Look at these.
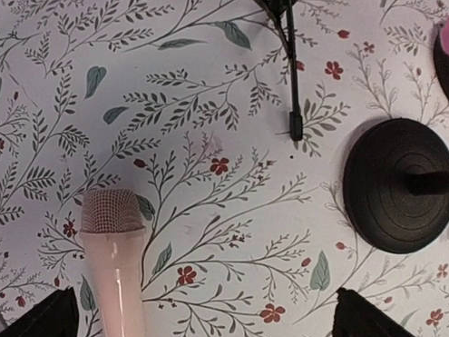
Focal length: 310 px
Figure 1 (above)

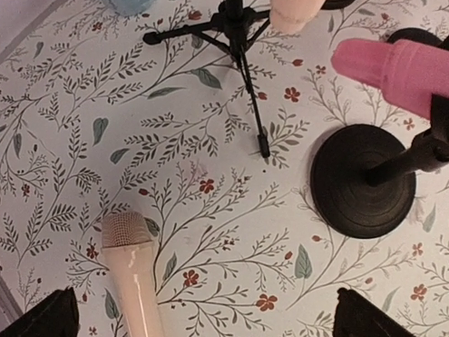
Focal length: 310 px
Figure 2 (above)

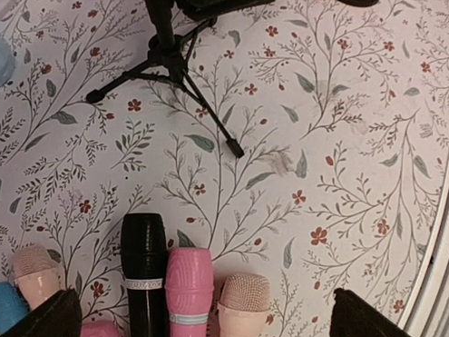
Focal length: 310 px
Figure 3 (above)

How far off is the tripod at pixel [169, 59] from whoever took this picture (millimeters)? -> 283 millimeters
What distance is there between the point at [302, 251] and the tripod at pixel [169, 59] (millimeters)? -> 233 millimeters
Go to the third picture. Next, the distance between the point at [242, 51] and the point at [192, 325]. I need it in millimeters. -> 307 millimeters
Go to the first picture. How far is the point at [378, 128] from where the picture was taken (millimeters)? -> 231 millimeters
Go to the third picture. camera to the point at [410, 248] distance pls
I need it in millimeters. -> 302 millimeters
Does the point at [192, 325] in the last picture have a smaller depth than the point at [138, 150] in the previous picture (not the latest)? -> yes
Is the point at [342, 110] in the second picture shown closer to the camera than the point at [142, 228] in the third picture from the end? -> no
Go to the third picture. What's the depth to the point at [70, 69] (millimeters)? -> 355 millimeters
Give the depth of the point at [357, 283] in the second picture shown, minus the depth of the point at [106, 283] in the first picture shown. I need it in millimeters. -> 76 millimeters
